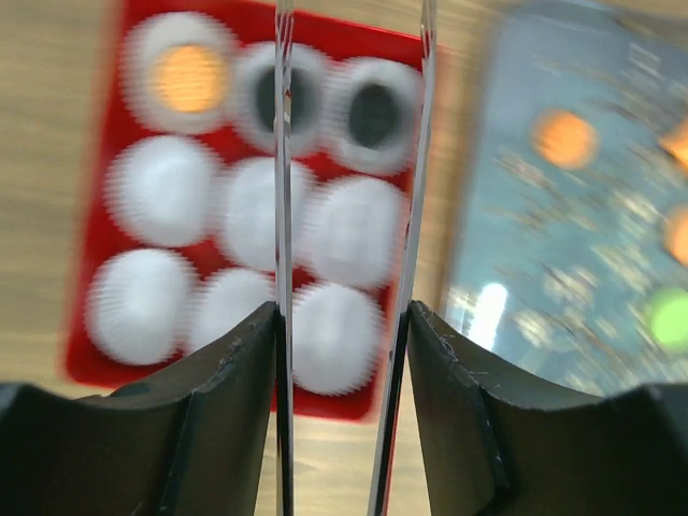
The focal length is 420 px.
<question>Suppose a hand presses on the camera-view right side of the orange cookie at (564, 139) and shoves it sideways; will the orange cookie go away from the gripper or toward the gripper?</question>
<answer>toward the gripper</answer>
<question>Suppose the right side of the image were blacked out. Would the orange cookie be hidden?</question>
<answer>yes</answer>
